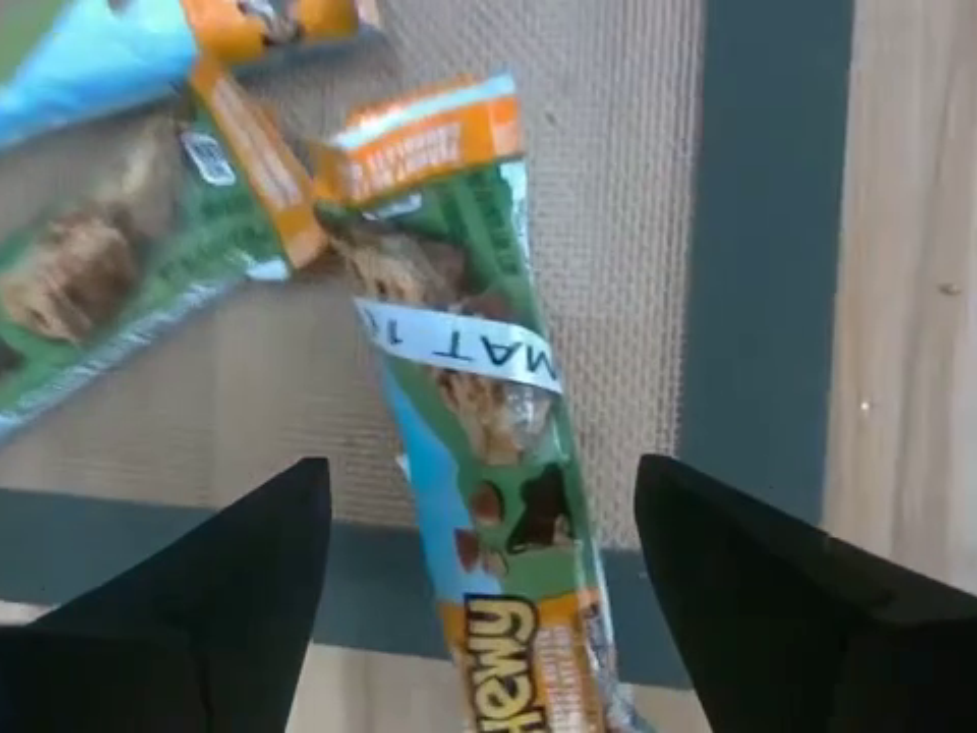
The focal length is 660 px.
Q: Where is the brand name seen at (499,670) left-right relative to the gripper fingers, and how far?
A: right 0.3 centimetres
